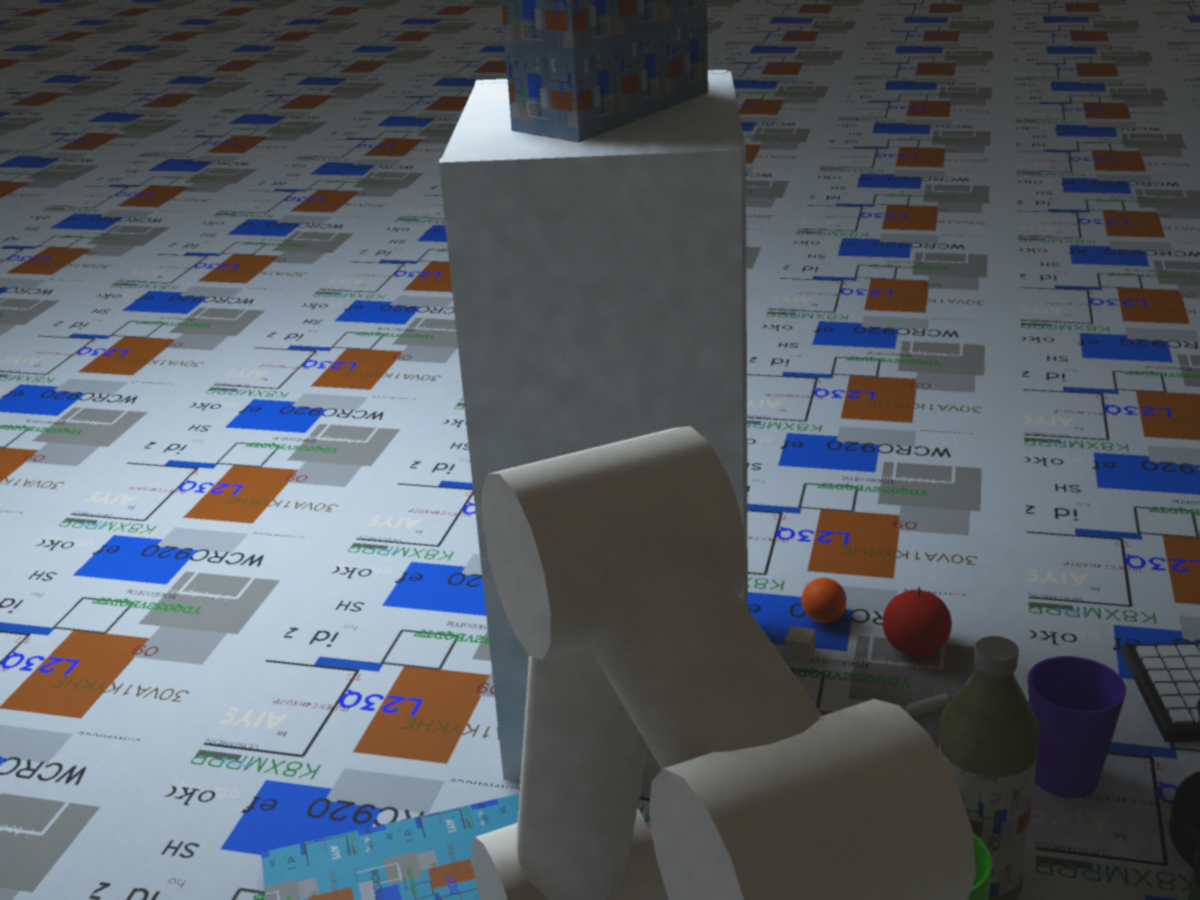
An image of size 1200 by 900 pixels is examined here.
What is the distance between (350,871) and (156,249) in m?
1.687

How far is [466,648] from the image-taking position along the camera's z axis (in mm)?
1436

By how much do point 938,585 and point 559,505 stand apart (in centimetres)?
95.1

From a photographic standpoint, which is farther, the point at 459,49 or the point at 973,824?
the point at 459,49

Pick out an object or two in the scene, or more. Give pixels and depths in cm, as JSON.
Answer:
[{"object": "cup", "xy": [1071, 731], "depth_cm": 116.1}, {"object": "block", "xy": [800, 645], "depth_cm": 137.8}]

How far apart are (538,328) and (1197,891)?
63.3 cm

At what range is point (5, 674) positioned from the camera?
1.437 meters

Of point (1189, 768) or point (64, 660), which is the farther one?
point (64, 660)

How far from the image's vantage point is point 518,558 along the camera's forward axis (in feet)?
2.111

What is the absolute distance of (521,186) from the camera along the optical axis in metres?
1.011

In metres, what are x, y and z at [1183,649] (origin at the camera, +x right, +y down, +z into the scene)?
(0.542, 0.185, 1.347)

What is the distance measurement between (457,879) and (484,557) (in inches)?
9.89

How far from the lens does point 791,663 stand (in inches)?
54.60

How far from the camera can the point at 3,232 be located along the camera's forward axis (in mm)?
2699

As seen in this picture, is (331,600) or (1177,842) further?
(331,600)

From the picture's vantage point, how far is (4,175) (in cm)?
304.3

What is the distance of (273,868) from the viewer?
3.775ft

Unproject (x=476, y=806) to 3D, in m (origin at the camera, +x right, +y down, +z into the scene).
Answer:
(-0.103, 0.296, 1.203)
